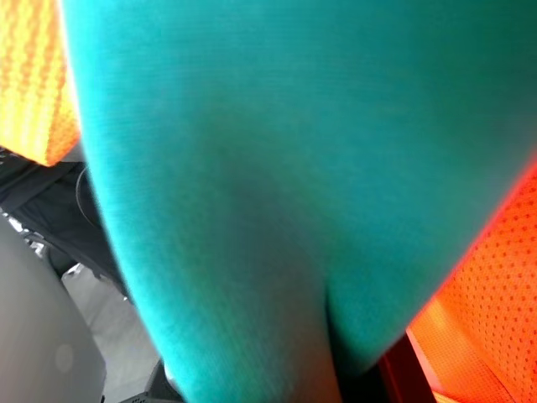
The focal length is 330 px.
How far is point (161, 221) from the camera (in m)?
0.050
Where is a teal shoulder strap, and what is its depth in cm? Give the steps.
Location: (277, 193)
Edge pixels: (96, 201), (498, 201)
Span in the image = 498 - 96 = 402 px
Real span: about 6.8 cm
Depth = focal length * real span / span in the image = 330 * 6.8 / 402 = 5.6 cm
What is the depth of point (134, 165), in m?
0.049
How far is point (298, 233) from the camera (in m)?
0.055
